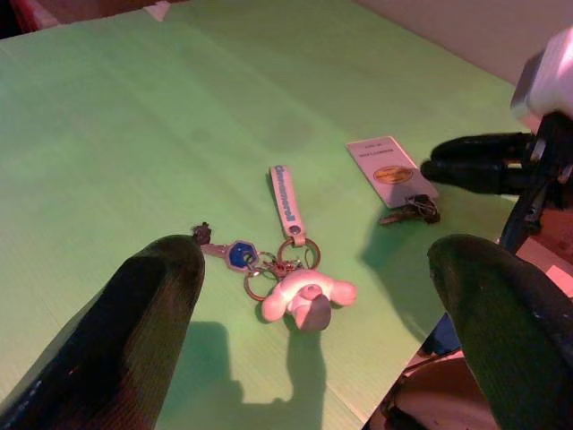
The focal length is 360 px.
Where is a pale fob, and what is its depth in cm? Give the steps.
Position in the image: (305, 293)
Opposite edges: (301, 329), (316, 272)
Span in pixels = sqrt((316 - 301)^2 + (329 - 272)^2) = 59 px
Actual span ≈ 3.4 cm
Distance = focal length * actual span / span in pixels = 360 * 3.4 / 59 = 20.7 cm
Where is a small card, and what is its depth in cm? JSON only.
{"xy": [390, 170], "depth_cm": 32.6}
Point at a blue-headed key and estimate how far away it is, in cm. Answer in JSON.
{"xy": [239, 254], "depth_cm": 24.7}
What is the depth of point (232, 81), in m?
0.376
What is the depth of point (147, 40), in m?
0.399
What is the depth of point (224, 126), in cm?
33.0
